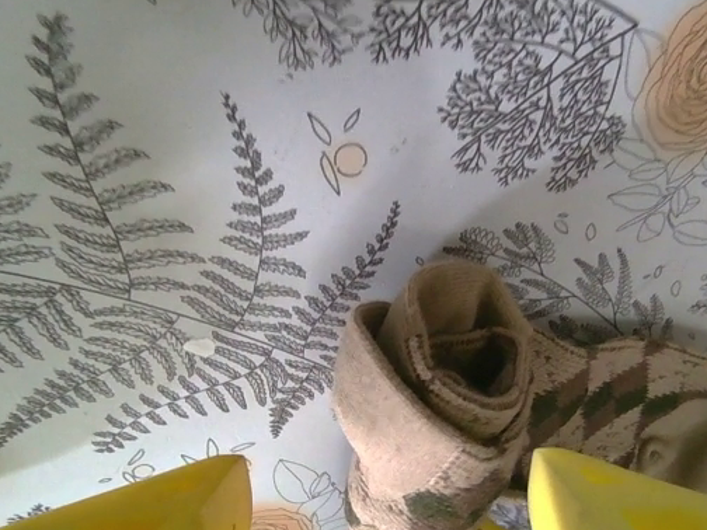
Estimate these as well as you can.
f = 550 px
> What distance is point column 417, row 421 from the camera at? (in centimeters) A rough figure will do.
11
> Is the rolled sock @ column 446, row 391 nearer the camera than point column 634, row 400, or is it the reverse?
rolled sock @ column 446, row 391
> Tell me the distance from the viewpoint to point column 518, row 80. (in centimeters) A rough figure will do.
12
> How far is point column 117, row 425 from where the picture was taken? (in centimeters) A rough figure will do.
14
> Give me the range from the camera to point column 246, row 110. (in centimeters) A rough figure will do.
11
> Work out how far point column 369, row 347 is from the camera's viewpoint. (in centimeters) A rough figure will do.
12
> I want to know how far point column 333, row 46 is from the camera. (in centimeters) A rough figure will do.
10
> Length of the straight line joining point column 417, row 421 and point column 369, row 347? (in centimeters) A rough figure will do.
2
